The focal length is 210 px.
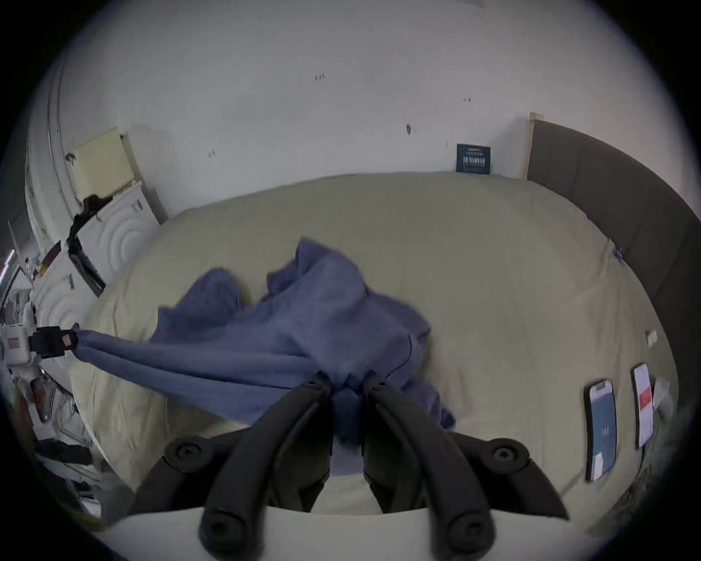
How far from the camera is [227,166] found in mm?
877

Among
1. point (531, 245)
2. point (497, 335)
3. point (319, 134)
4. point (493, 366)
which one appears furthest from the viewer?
point (319, 134)

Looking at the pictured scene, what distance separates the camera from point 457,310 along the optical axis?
26.1cm

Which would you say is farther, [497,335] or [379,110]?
[379,110]

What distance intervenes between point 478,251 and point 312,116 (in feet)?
2.852

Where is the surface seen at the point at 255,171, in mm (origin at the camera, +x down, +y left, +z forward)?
(-563, 495, 907)

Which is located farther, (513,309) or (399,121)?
(399,121)

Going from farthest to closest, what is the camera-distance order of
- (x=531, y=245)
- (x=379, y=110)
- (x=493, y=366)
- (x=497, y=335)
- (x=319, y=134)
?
(x=319, y=134) > (x=379, y=110) > (x=531, y=245) > (x=497, y=335) > (x=493, y=366)

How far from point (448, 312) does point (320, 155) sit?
90.2 cm

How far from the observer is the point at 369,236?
421mm

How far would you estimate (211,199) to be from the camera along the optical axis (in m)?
1.013

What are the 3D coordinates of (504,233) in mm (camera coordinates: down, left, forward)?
(-103, -335, 364)

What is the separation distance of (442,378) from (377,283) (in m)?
0.169

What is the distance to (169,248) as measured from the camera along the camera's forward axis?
59.5cm

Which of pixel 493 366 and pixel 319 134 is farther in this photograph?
pixel 319 134

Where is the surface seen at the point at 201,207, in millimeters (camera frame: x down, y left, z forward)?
(-441, 893, 987)

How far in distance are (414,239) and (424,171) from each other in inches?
26.19

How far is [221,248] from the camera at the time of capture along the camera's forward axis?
19.50 inches

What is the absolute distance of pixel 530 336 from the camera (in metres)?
0.208

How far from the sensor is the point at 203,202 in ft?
3.361

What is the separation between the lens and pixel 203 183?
0.936 metres

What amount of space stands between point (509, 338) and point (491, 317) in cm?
3.9

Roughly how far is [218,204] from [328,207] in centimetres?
77.8
